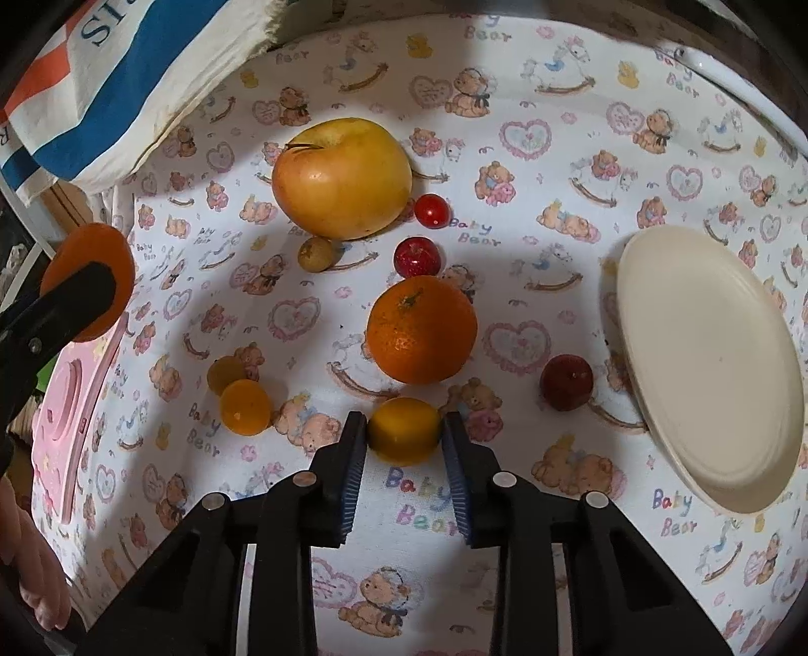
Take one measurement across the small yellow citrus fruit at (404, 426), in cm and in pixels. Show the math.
Actual size ≈ 2.9 cm
Endpoints: (397, 465), (410, 397)
Size in pixels = √((410 − 397)² + (465 − 397)²) = 69 px
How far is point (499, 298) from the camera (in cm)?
17.0
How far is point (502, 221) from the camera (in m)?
0.20
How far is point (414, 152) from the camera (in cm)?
20.0
